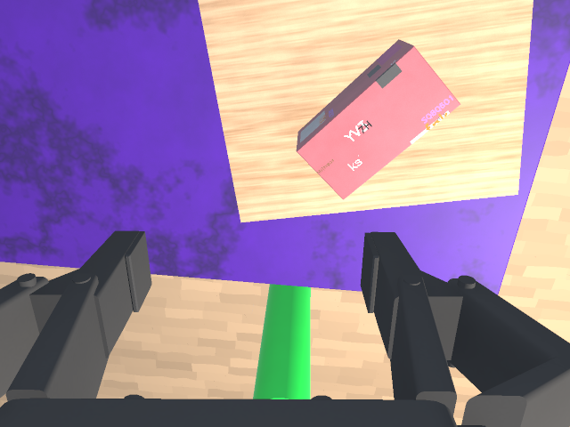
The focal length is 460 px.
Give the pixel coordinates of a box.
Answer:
(375,118)

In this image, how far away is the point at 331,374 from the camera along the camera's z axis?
1.637 m

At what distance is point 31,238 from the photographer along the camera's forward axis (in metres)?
0.597

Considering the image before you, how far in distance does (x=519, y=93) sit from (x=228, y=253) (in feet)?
1.253

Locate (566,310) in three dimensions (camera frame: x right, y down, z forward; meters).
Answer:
(0.901, 0.309, 1.474)

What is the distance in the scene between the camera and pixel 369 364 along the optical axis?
160.8 cm

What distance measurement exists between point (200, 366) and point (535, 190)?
1.235 meters

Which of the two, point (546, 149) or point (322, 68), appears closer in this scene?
point (322, 68)

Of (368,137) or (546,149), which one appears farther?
(546,149)

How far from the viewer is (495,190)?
1.764 ft

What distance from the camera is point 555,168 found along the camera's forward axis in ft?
4.211

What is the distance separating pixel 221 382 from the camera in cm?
167.9

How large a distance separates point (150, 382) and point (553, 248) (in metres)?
1.435

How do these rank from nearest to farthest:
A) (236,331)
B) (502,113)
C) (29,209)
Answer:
1. (502,113)
2. (29,209)
3. (236,331)

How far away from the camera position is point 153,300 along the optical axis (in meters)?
1.540

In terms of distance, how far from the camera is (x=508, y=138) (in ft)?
1.678

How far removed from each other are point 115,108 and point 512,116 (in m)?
0.439

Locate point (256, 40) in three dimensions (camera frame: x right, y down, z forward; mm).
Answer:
(-30, -181, 482)
